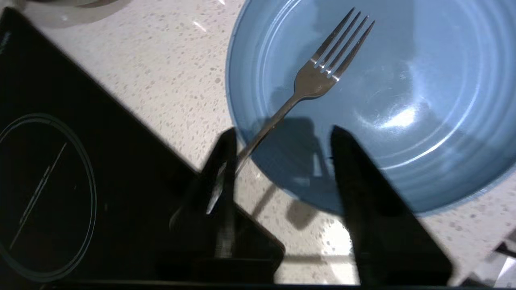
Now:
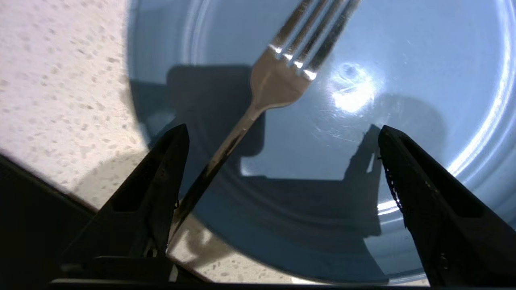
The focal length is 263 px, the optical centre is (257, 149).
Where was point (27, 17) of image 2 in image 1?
[171, 45]
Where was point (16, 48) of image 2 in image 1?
[162, 62]
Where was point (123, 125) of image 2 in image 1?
[213, 109]
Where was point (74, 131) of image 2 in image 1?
[184, 112]
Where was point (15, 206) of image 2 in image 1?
[145, 156]
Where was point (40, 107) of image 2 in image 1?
[168, 96]
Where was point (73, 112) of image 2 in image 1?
[186, 100]
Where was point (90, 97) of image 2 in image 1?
[197, 91]
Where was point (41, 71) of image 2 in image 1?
[172, 75]
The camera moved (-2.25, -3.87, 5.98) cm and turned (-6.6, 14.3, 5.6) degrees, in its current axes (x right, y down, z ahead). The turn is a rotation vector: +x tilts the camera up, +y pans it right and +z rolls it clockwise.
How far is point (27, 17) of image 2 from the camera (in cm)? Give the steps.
Same point in image 1: (171, 45)
Lens distortion: small
Without the rotation = (171, 45) rotated by (6.6, -14.3, -5.6) degrees = (68, 5)
Disparity in x = 68 - 27 = 41 px
Pixels from centre = 68 - 257 = -189 px
Depth = (focal length * move right - pixels from centre * move ahead) / disparity = (263 * (-2.25) - (-189) * 5.98) / 41 = (-591.75 - (-1130.22)) / 41 = 538.47 / 41 = 13.1 cm
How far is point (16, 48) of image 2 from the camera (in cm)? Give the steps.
Same point in image 1: (162, 62)
Lens distortion: small
Without the rotation = (162, 62) rotated by (6.6, -14.3, -5.6) degrees = (59, 26)
Disparity in x = 59 - 16 = 43 px
Pixels from centre = 59 - 257 = -198 px
Depth = (focal length * move right - pixels from centre * move ahead) / disparity = (263 * (-2.25) - (-198) * 5.98) / 43 = (-591.75 - (-1184.04)) / 43 = 592.29 / 43 = 13.8 cm
